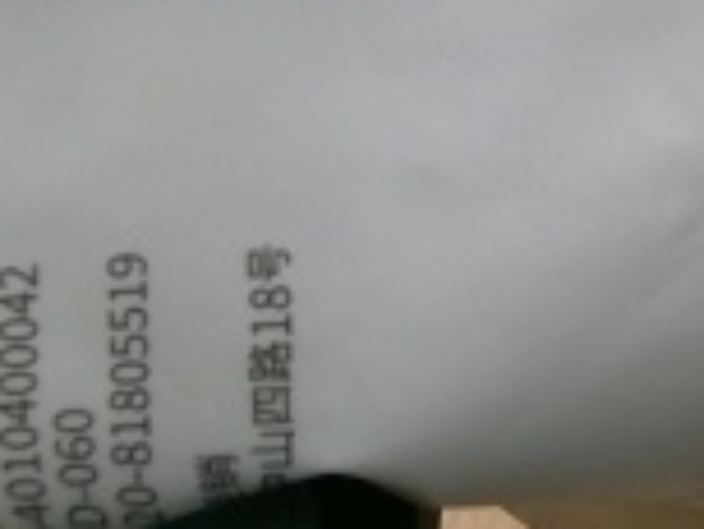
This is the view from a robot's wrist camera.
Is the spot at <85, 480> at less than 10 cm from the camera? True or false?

true

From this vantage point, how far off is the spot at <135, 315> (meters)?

Approximately 0.058 m.

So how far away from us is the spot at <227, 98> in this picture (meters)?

I'd say 0.059 m.

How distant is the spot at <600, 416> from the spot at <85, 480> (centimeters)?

roughly 3.1 cm

